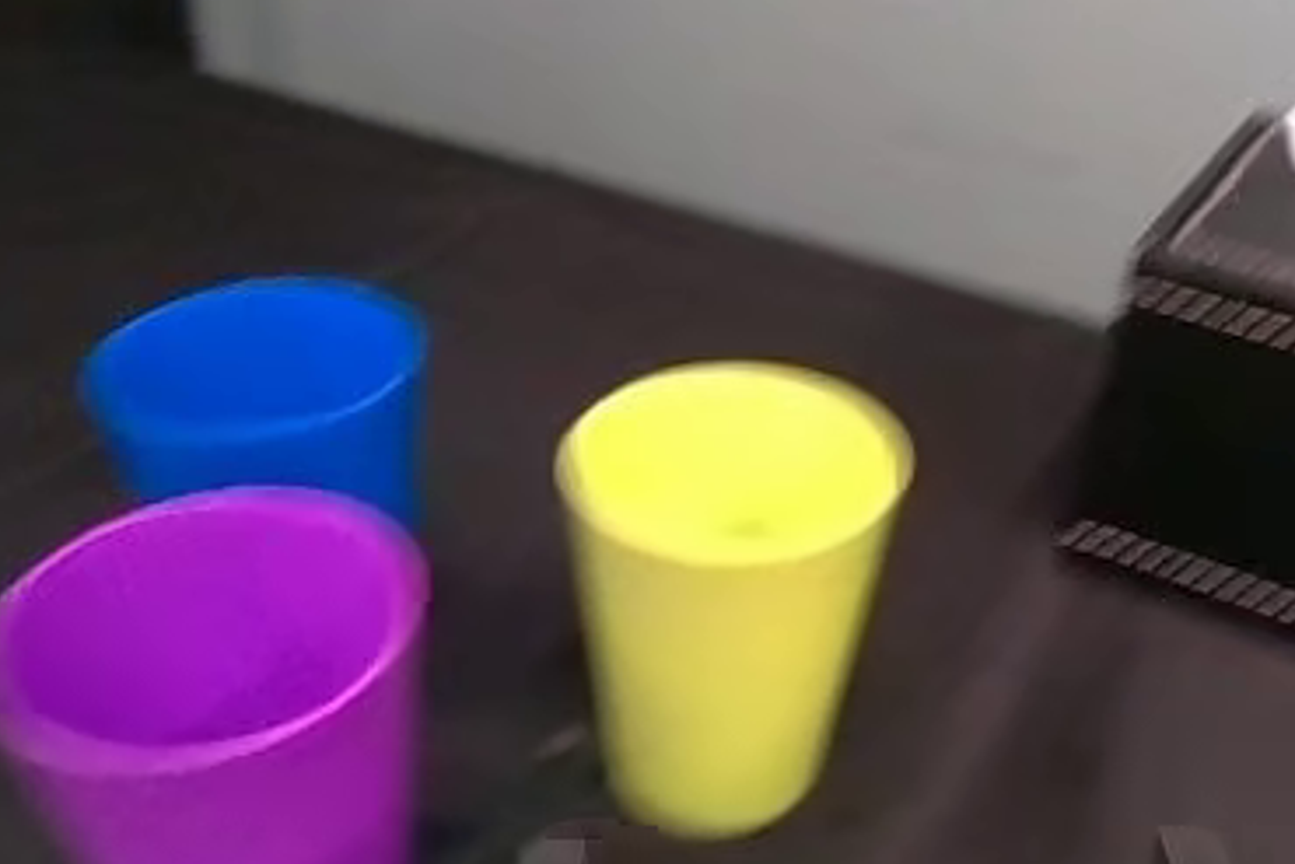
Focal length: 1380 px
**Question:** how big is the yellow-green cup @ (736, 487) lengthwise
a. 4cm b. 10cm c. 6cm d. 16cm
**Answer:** b.

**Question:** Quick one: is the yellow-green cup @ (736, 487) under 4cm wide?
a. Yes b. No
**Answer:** b.

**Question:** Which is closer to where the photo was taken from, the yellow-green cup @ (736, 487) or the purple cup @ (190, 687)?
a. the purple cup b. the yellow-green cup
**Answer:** a.

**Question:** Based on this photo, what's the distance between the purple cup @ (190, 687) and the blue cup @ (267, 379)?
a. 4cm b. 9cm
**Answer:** b.

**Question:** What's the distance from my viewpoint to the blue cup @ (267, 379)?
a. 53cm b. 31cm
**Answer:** b.

